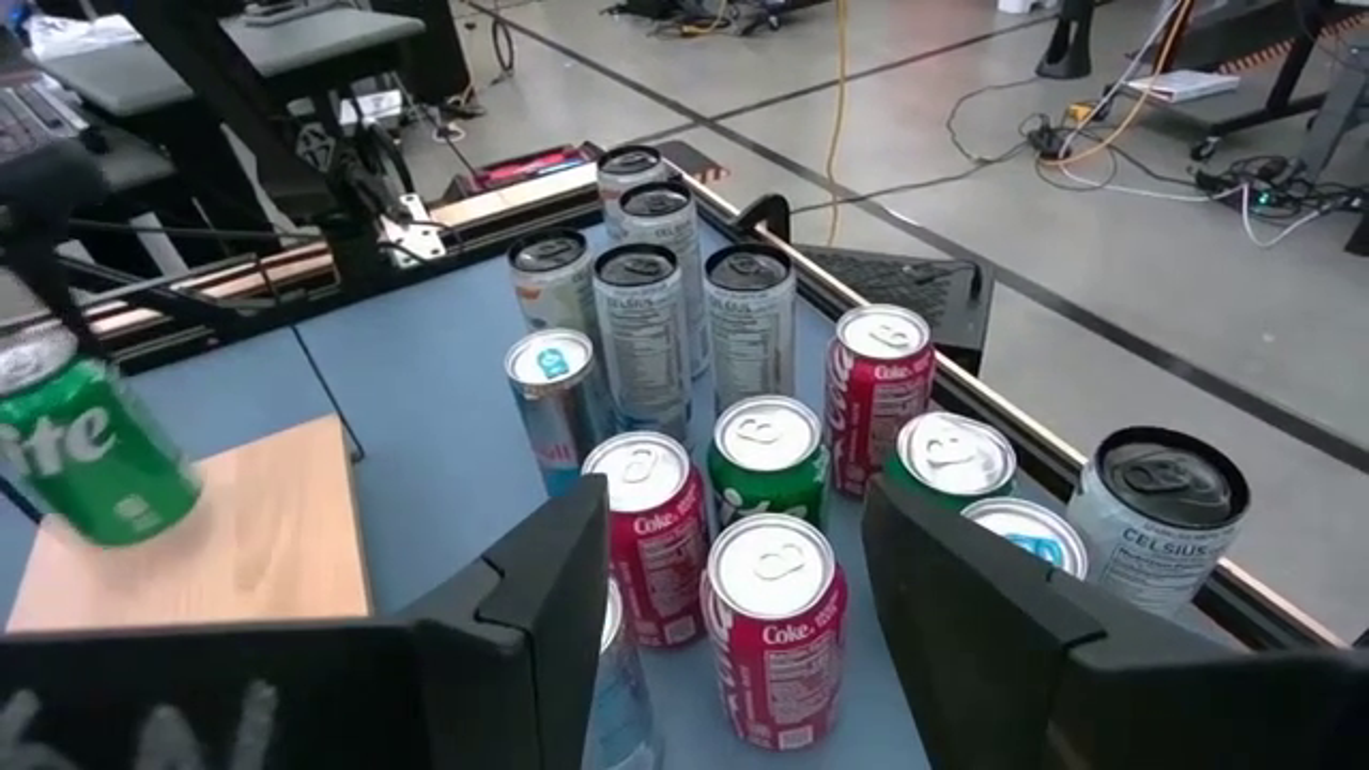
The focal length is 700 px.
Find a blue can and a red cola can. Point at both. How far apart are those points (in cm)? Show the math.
Blue can: at (552, 373), depth ~ 39.6 cm
Red cola can: at (882, 353), depth ~ 40.0 cm
Offset across the image ~ 19.0 cm
Depth offset = 40.0 - 39.6 = 0.4 cm
Distance = sqrt(offset across the image**2 + depth offset**2) = sqrt(19.0**2 + 0.4**2) = 19.0 cm
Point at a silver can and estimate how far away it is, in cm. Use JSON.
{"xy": [1162, 495], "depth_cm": 26.7}
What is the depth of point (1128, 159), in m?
2.688
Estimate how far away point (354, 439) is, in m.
0.571
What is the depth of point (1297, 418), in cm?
156.9
